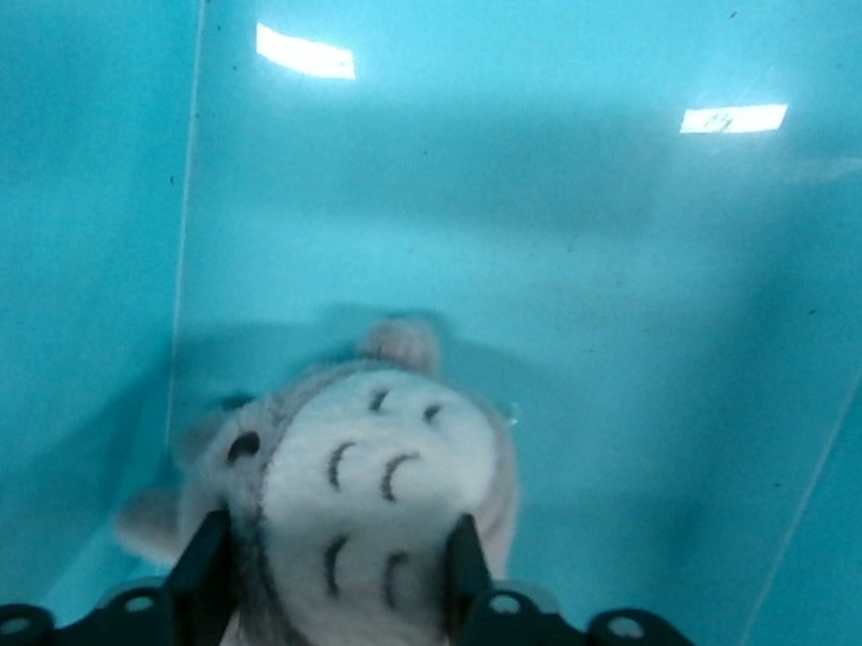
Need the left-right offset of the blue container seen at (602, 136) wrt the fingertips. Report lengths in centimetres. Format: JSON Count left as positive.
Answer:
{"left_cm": -7.4}
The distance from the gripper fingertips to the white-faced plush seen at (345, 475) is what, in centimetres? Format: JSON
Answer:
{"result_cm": 3.1}
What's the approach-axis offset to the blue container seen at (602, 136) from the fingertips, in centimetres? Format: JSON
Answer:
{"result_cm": 3.5}
